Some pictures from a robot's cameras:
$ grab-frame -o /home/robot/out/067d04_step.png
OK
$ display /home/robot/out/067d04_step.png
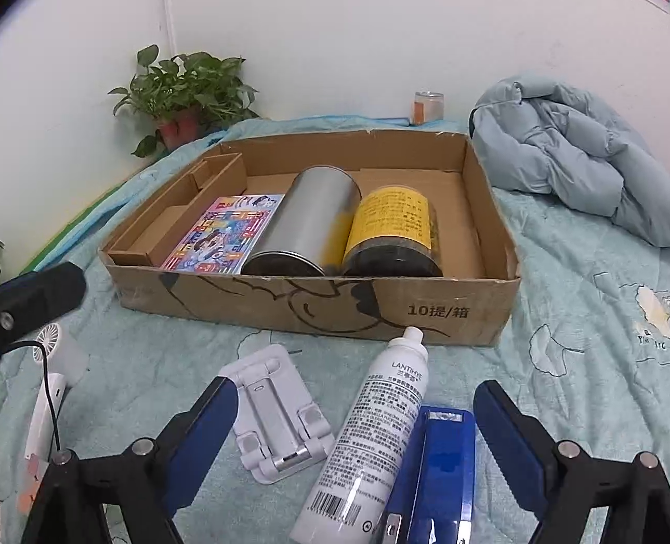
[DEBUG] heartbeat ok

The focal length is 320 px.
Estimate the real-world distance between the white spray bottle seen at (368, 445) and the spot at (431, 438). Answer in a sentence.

My estimate is 1.5 inches.

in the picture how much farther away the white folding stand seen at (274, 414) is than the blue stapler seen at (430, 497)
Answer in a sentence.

I'd say 2.6 inches.

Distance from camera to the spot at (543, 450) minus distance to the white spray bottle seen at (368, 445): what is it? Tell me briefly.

-3.8 inches.

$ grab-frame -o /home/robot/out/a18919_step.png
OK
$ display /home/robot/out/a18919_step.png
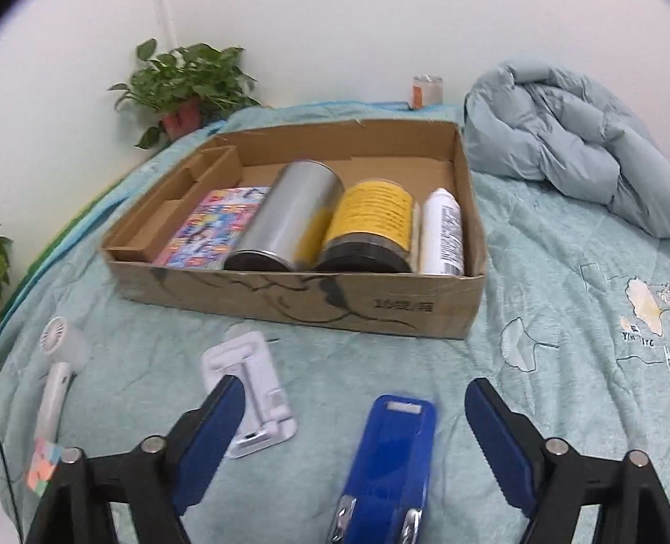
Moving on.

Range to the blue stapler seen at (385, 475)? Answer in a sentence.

The camera is 6.7 inches from the blue stapler seen at (385, 475).

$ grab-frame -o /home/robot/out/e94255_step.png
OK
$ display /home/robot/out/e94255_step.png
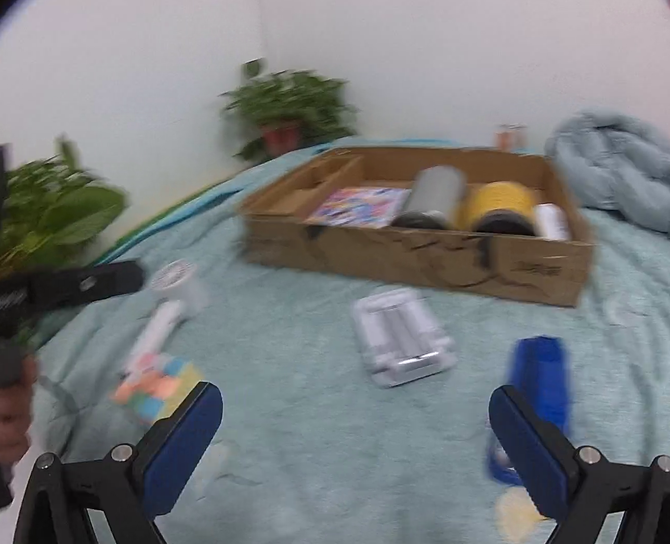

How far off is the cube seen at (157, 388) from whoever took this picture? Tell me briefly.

7.3 inches.

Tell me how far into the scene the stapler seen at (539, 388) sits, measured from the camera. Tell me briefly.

Approximately 6.1 inches.

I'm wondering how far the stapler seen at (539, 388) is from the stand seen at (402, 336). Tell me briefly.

Roughly 4.5 inches in a straight line.

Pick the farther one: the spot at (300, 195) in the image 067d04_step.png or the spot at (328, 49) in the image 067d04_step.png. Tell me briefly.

Probably the spot at (328, 49) in the image 067d04_step.png.

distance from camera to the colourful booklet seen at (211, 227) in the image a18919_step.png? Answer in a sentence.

It's about 14.1 inches away.

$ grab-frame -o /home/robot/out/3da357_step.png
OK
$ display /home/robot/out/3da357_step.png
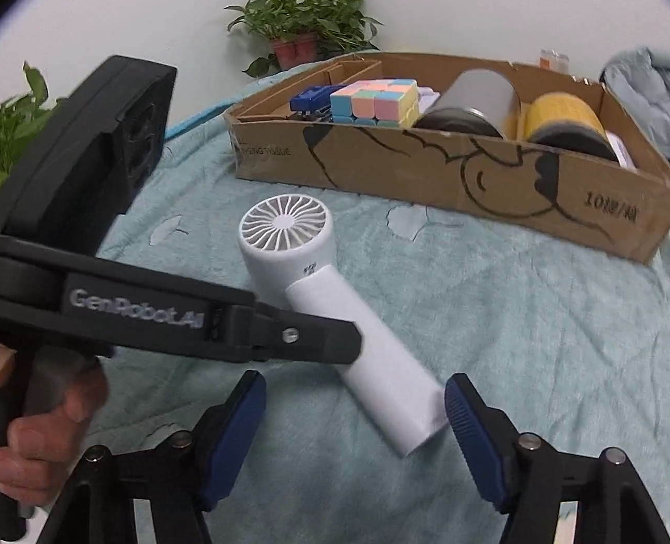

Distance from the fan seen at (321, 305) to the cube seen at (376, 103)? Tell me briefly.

approx 5.9 inches

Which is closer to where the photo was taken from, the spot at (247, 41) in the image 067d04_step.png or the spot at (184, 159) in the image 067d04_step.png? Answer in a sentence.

The spot at (184, 159) in the image 067d04_step.png is closer.

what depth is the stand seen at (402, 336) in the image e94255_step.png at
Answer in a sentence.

The depth is 9.6 inches.

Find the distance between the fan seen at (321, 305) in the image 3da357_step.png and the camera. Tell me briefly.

Close to 5.8 inches.

